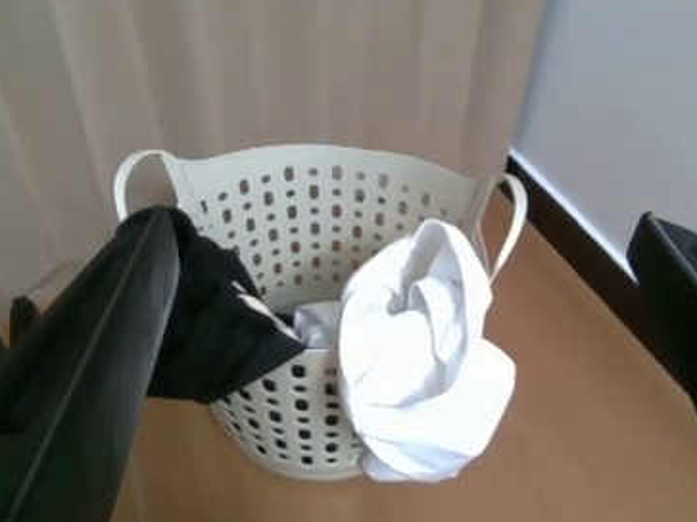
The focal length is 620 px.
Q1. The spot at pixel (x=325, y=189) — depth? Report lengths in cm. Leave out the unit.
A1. 93.6

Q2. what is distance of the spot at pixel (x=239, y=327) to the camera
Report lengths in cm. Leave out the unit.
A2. 59.6

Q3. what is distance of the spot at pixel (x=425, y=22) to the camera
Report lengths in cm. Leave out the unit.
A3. 103.5

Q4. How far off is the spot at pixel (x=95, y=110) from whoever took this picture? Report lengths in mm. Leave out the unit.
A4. 919

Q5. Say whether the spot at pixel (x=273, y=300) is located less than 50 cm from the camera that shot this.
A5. No

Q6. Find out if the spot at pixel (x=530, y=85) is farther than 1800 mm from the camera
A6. No

